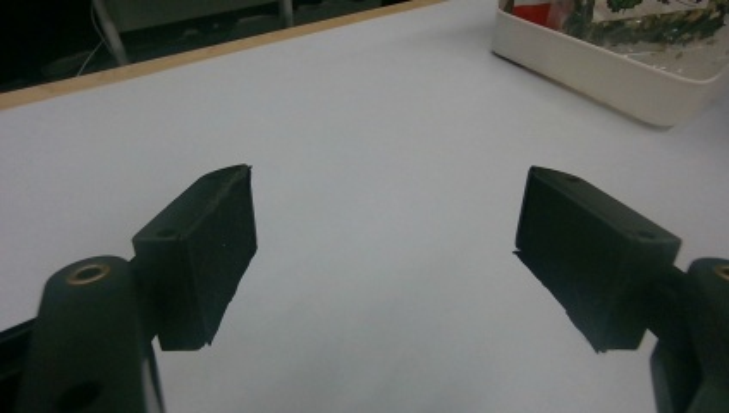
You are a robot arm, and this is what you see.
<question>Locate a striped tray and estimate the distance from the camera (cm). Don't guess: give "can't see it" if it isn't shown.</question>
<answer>can't see it</answer>
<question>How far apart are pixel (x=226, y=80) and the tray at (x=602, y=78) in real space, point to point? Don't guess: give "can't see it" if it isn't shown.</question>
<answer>36.8 cm</answer>
